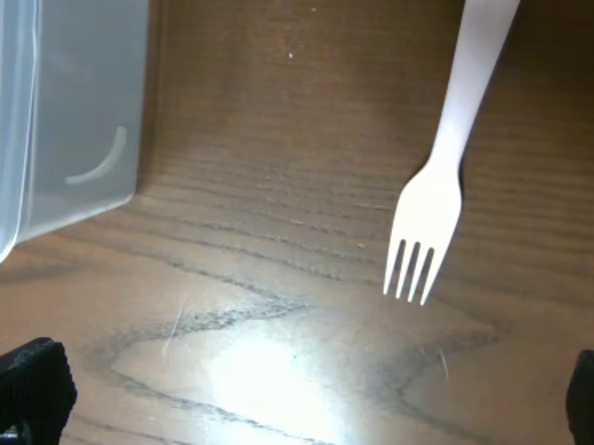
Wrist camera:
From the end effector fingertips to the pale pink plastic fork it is 5.4 inches.
